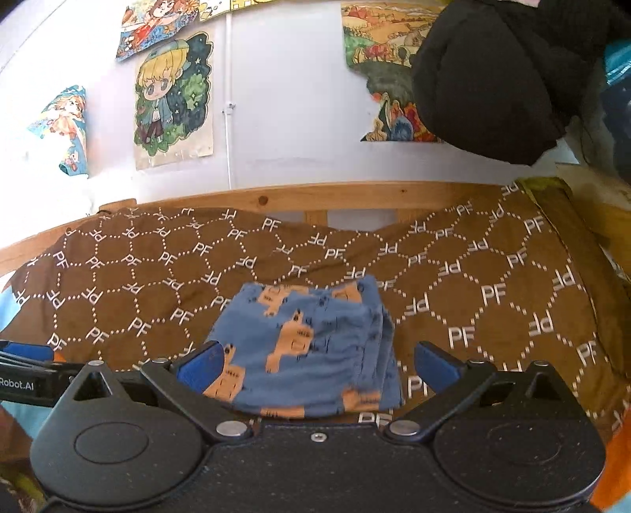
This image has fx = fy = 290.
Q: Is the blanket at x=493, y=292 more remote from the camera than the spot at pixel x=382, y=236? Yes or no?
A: no
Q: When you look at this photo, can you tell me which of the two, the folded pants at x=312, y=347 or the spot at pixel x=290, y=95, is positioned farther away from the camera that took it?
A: the spot at pixel x=290, y=95
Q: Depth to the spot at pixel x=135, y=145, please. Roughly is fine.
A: roughly 64 cm
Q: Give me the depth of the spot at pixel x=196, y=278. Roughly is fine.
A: roughly 49 cm
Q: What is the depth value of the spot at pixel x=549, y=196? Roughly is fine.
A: roughly 36 cm
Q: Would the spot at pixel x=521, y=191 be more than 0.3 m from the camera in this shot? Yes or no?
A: yes
